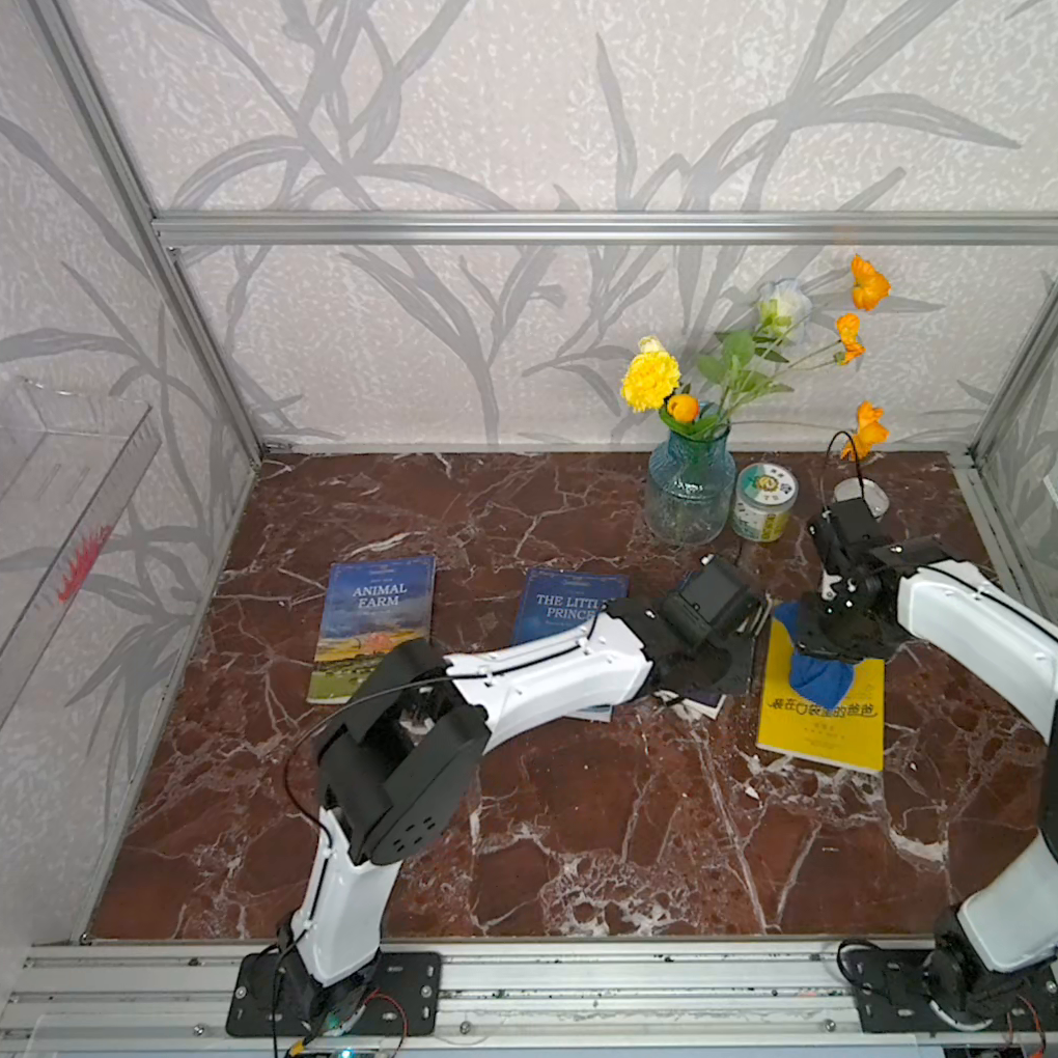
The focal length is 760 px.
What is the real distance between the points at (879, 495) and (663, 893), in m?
0.617
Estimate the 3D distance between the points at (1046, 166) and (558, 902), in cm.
102.6
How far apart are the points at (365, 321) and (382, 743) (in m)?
0.733
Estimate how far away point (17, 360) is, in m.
0.768
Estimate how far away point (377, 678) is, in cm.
52.0
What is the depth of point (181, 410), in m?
1.068
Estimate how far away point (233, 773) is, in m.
0.901
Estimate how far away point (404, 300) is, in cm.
106.5
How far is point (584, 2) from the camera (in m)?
0.796
